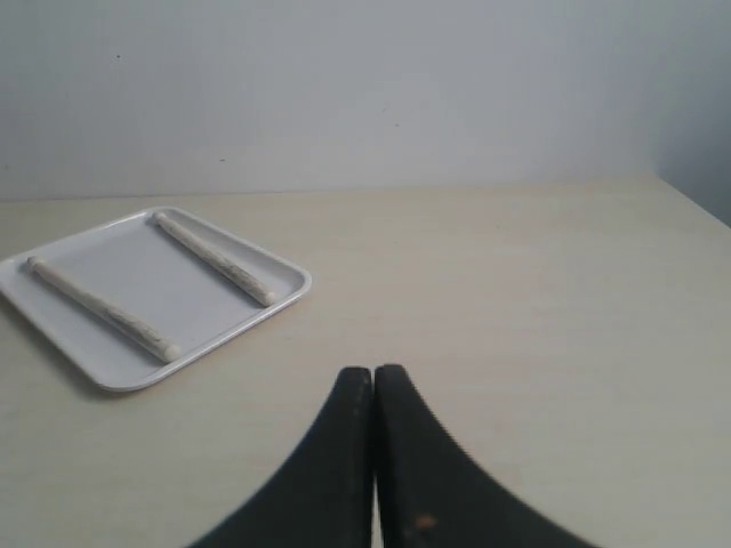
Measured point to point, the surface at column 192, row 235 and the surface at column 573, row 115 are 45.6 centimeters apart.
In this photo, of the surface at column 384, row 195 and the surface at column 664, row 445, the one closer to the camera is the surface at column 664, row 445.
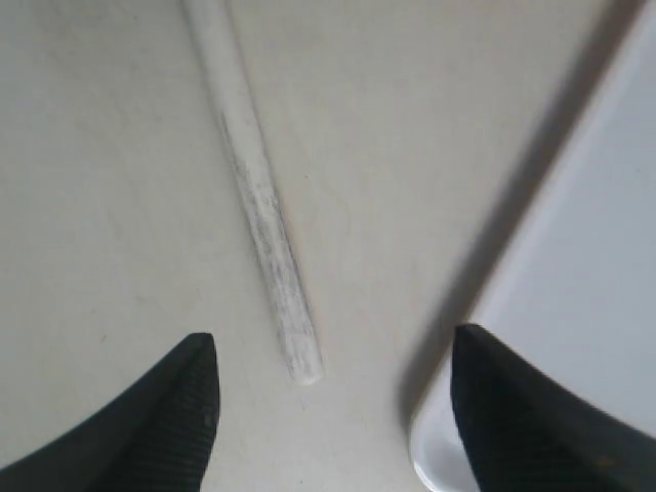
Measured point to point, the surface at column 178, row 378 and the surface at column 484, row 45 are 17.5 centimeters apart.
In this photo, of the surface at column 54, row 73 and the surface at column 486, row 172, the one closer to the camera is the surface at column 54, row 73.
